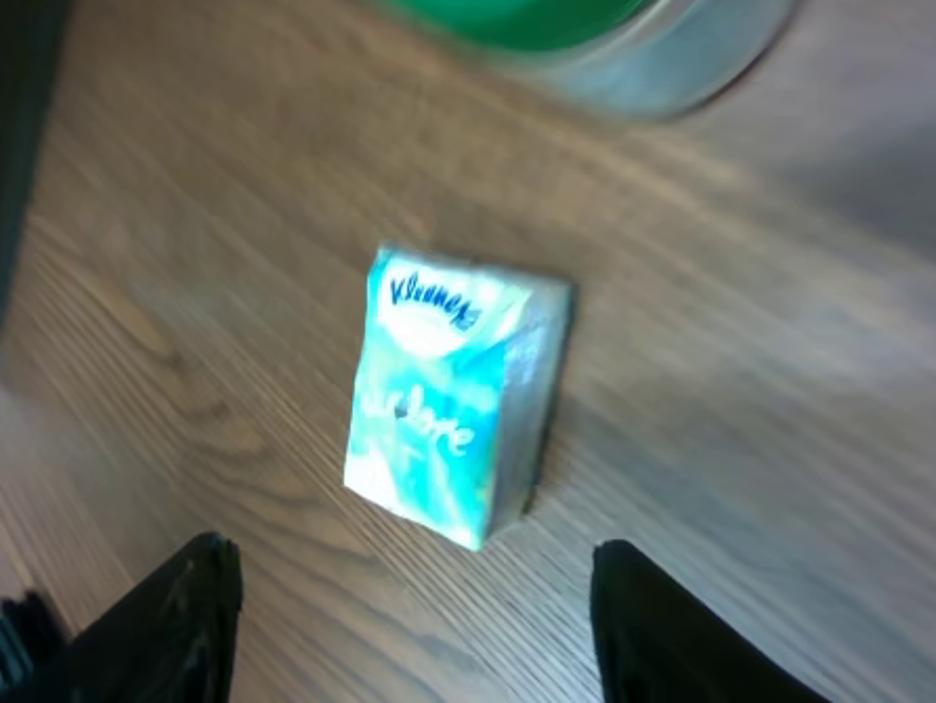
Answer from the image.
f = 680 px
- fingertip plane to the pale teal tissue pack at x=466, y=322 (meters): 0.088
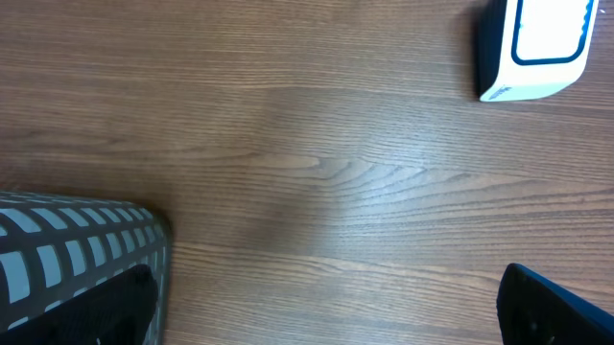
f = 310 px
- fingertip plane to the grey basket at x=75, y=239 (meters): 0.094
